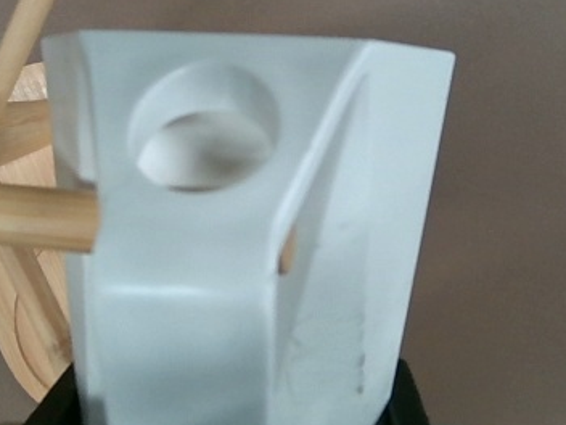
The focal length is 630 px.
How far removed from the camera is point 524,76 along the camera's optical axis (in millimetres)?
396

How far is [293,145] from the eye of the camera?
0.325ft

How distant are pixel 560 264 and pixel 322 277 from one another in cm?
35.9

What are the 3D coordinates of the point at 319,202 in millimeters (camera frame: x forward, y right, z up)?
(107, 6, 2)

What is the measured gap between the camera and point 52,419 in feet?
0.42

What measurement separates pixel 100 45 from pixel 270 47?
2.8 cm

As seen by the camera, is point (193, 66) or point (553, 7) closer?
point (193, 66)

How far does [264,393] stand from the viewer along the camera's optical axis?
98 mm

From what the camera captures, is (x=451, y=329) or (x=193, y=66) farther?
(x=451, y=329)

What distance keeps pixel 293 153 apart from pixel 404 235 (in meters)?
0.04

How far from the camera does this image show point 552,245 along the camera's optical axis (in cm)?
42.1

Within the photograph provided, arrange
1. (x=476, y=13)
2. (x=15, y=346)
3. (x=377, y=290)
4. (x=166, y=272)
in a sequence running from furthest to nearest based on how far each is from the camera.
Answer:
(x=476, y=13), (x=15, y=346), (x=377, y=290), (x=166, y=272)

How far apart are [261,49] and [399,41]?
0.967ft

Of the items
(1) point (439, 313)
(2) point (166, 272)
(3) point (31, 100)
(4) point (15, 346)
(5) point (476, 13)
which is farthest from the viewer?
(1) point (439, 313)

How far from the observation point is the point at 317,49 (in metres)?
0.10

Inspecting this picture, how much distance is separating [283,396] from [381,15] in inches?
11.78

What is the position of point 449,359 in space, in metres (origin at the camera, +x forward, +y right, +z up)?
(0.422, 0.111, -0.097)

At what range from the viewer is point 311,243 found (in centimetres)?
11.0

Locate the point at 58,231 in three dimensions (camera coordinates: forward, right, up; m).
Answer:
(0.092, -0.033, -0.003)

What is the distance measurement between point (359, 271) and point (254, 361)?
3.3 centimetres

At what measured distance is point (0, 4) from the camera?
1.087 feet

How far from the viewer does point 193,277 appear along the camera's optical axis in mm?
88

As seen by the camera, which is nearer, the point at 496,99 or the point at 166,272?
the point at 166,272
